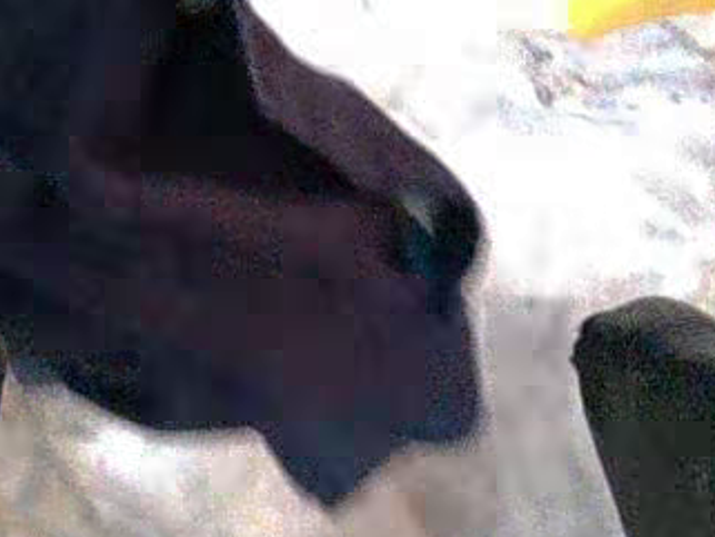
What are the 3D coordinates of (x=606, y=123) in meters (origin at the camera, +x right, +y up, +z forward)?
(0.260, 0.151, 0.976)

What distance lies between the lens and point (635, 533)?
92mm

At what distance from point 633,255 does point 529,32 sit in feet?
0.838

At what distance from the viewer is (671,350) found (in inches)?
3.47

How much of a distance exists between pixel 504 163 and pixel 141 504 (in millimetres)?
482

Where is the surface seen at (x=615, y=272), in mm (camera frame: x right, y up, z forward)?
(266, -6, 959)

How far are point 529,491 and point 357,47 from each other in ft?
1.517

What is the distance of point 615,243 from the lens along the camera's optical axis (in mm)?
963

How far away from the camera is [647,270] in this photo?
0.975 meters

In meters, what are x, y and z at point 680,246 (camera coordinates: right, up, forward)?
(0.343, 0.023, 0.994)

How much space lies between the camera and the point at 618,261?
37.86 inches

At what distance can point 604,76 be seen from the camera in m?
0.982

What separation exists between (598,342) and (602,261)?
88.3 centimetres

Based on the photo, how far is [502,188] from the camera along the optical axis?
3.015 feet

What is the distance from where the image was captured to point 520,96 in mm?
939

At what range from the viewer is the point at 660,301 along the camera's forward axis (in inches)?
4.08

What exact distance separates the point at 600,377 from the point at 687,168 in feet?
3.198

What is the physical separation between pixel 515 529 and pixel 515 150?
1.233 feet
